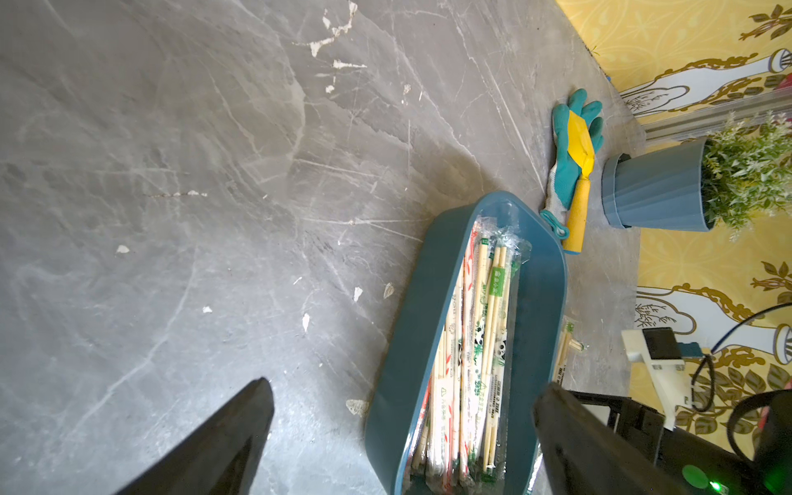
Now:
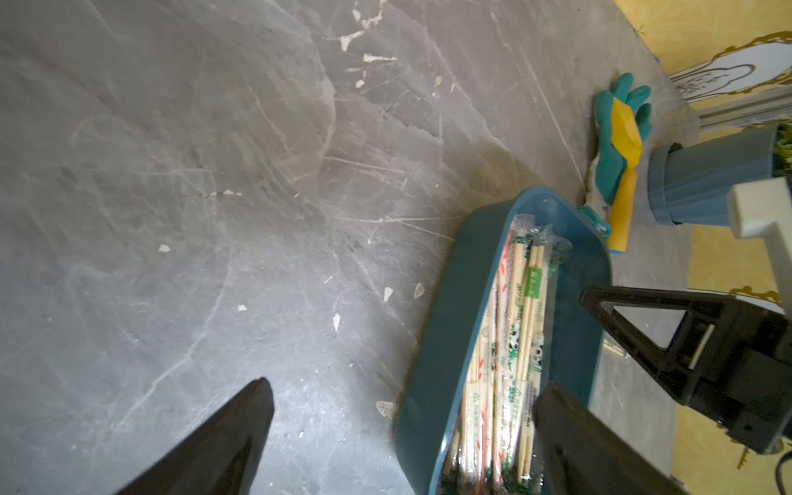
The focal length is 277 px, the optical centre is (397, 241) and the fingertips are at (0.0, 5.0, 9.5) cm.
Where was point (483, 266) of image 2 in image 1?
[447, 266]
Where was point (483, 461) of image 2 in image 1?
[450, 453]
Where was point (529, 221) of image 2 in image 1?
[492, 223]
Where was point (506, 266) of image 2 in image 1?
[472, 266]
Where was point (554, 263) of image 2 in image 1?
[516, 263]
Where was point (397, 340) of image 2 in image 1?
[367, 339]
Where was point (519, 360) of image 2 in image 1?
[484, 355]
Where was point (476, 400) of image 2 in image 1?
[443, 395]
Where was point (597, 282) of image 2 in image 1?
[555, 281]
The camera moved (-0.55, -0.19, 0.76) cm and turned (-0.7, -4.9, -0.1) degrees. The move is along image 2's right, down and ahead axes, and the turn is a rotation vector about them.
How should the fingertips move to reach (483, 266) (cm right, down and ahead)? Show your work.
Match in image 1: (447, 266)
Lens distortion: small
Corrected for the turn = (447, 266) rotated by (0.7, 4.9, 0.1) degrees = (472, 263)
Disparity in x = 472 - 483 = -11 px
Pixels from centre = 472 - 397 = 75 px
Depth = (focal length × move right - pixels from centre × move ahead) / disparity = (277 × (-0.55) - 75 × 0.76) / (-11) = (-152.35 - 57) / (-11) = -209.35 / (-11) = 19.0 cm
Right of the camera = (x - centre x) × depth / focal length = (483 - 397) × 19.0 / 277 = 5.9 cm
Down from the camera = (y - centre y) × depth / focal length = (266 - 241) × 19.0 / 277 = 1.7 cm
Offset = (right, down, depth) - fingertips = (5.9, 1.7, 19.0) - (0.0, 5.0, 9.5) = (5.9, -3.3, 9.5) cm
Would closing now pinch that exact spot? no
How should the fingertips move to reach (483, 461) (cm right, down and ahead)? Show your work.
Match in image 1: (450, 453)
Lens distortion: small
Corrected for the turn = (450, 453) rotated by (0.7, 4.9, 0.1) degrees = (474, 452)
Disparity in x = 474 - 483 = -9 px, too small to triangulate
Depth ≈ 22.8 cm
Right of the camera ≈ 7.1 cm
Down from the camera ≈ 17.0 cm
Offset = (right, down, depth) - fingertips = (7.1, 17.0, 22.8) - (0.0, 5.0, 9.5) = (7.1, 12.0, 13.3) cm
Would closing now pinch that exact spot? no
